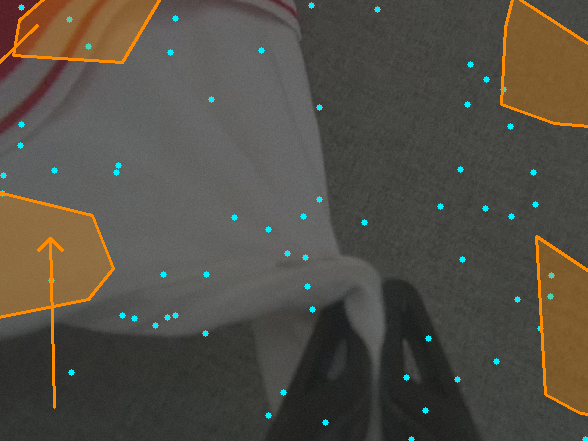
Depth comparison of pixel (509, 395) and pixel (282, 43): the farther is pixel (282, 43).
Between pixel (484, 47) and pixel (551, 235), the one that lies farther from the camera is pixel (484, 47).
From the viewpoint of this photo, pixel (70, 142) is 0.168 m away.
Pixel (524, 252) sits 0.173 m from the camera.
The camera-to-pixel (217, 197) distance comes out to 0.155 m.
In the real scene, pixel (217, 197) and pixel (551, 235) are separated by 0.094 m, point to point.
